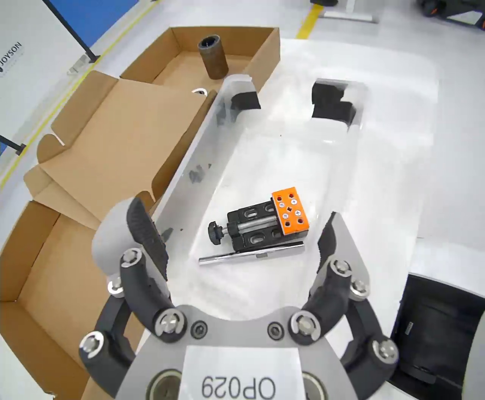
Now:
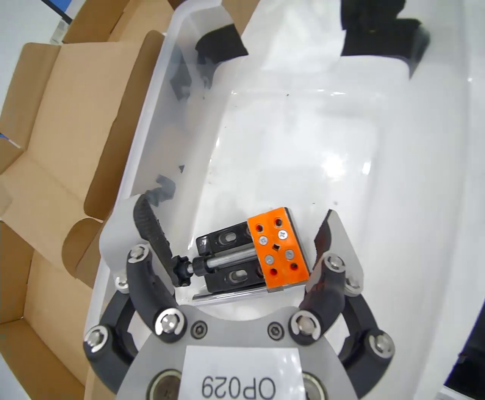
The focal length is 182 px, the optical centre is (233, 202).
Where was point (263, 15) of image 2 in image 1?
[268, 88]
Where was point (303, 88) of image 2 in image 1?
[290, 132]
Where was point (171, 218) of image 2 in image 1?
[197, 201]
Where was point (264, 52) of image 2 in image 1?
[267, 110]
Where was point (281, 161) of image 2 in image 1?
[275, 173]
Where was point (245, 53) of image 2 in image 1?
[259, 107]
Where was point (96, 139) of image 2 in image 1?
[148, 144]
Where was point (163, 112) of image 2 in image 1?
[209, 131]
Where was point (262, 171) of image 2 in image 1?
[262, 178]
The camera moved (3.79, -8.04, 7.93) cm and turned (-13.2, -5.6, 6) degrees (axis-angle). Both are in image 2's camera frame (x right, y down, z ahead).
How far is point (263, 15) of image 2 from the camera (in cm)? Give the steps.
Same point in image 1: (268, 88)
Lens distortion: too large to triangulate
Depth: about 22.7 cm
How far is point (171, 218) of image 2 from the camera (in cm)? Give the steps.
Same point in image 1: (197, 201)
Lens distortion: small
With the camera's turn undone = (197, 201) rotated by (13.2, 5.6, -6) degrees = (212, 162)
Parallax in y = 162 - 218 = -56 px
Pixels from centre = 162 - 202 = -40 px
Depth = (focal length * move down - pixels from centre * move ahead) / parallax = (182 * (-8.04) - (-40) * 7.93) / (-56) = (-1463.28 - (-317.2)) / (-56) = -1146.08 / (-56) = 20.5 cm
